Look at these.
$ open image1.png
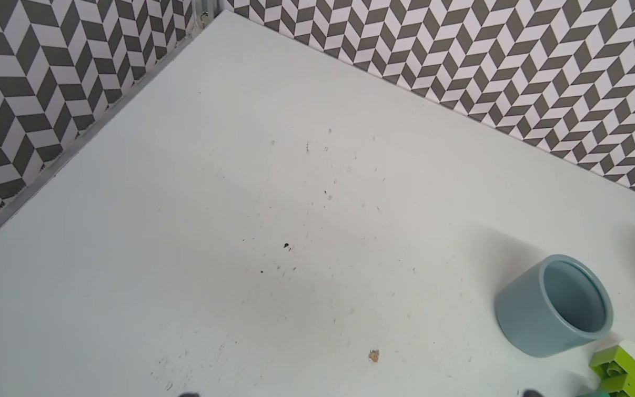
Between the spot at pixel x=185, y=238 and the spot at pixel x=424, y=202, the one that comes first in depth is the spot at pixel x=185, y=238.
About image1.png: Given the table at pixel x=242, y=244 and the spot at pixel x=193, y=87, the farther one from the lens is the spot at pixel x=193, y=87.
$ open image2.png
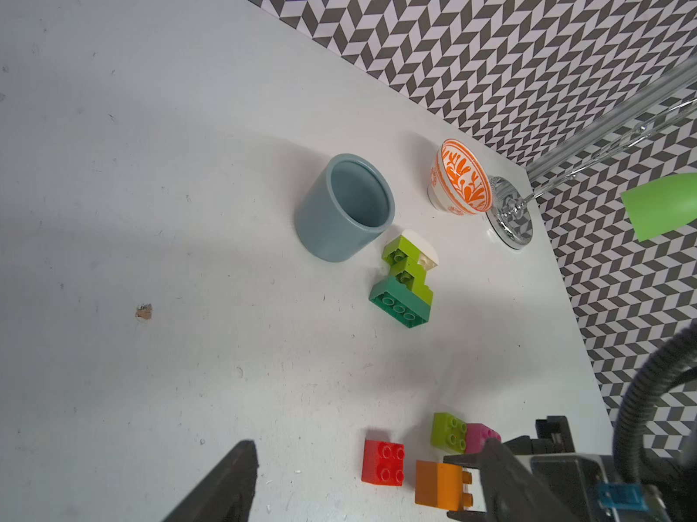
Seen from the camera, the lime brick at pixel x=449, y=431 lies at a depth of 30.0 cm.
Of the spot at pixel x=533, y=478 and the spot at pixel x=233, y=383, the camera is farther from the spot at pixel x=233, y=383.
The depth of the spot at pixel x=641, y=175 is 62.3 cm.
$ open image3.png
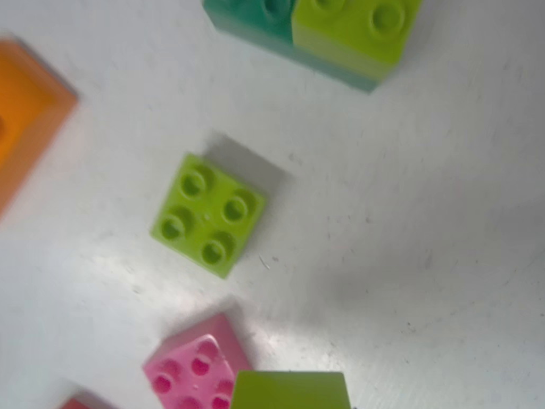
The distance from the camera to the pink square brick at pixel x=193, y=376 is 13.0 cm.
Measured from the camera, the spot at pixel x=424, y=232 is 14.2 cm away.
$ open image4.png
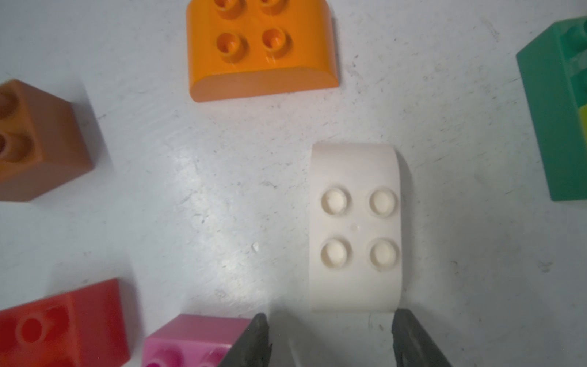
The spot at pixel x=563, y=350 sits 9.1 cm from the camera.
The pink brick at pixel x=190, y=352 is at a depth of 8.5 cm.
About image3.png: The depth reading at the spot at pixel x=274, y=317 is 14.6 cm.
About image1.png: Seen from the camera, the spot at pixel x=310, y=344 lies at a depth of 31.1 cm.
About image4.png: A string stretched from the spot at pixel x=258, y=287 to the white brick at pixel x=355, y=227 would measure 4.6 cm.
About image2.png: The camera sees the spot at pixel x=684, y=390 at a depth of 53.1 cm.
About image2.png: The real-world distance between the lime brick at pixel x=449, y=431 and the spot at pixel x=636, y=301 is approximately 59.8 cm.
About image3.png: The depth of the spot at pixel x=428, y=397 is 14.9 cm.
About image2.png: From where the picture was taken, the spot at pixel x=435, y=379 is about 34.1 cm away.
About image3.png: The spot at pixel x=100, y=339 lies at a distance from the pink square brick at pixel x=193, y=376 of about 4.8 cm.
